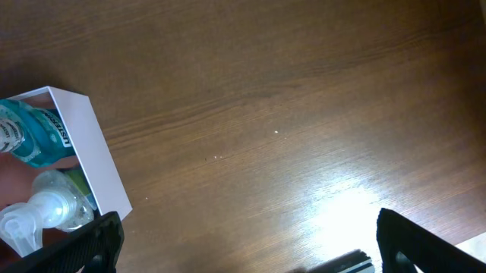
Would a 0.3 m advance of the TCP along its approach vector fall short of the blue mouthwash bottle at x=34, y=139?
No

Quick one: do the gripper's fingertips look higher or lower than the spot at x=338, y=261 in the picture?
Higher

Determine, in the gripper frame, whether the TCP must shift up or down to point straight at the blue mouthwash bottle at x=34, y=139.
Down

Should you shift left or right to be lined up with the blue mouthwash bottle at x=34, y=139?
Left

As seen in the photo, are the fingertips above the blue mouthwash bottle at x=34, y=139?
No

